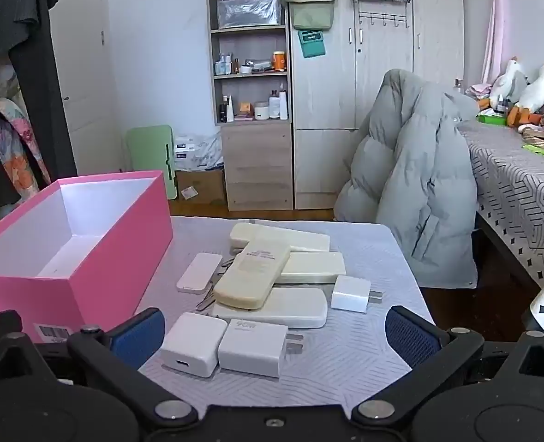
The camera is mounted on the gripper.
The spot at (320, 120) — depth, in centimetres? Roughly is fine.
206 centimetres

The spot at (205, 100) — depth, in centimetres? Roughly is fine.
232 centimetres

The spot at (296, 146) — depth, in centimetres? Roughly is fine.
214 centimetres

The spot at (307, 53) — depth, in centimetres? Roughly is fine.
187 centimetres

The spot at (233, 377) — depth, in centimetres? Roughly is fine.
29 centimetres

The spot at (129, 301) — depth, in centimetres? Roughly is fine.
36 centimetres

